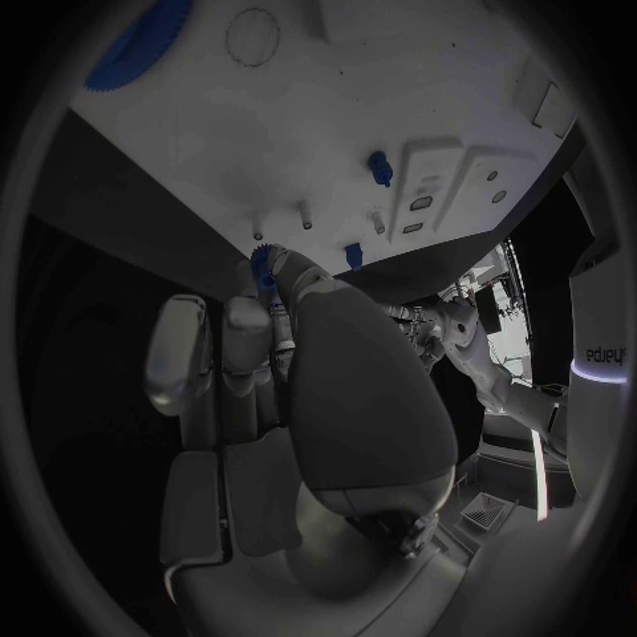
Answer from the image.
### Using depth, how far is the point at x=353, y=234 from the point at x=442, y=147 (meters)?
Roughly 0.11 m.

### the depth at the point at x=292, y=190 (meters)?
Roughly 0.12 m.

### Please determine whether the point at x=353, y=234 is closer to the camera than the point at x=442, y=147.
No.

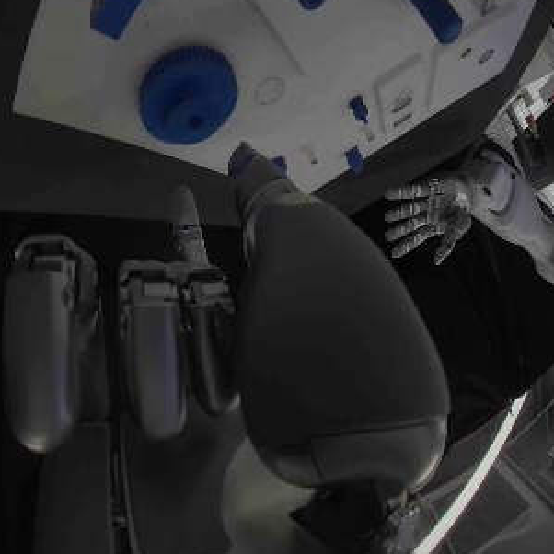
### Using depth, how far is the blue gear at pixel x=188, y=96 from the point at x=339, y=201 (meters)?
Roughly 0.46 m.

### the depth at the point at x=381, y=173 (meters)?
Roughly 0.47 m.

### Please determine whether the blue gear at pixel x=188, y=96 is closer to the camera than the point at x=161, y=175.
Yes.

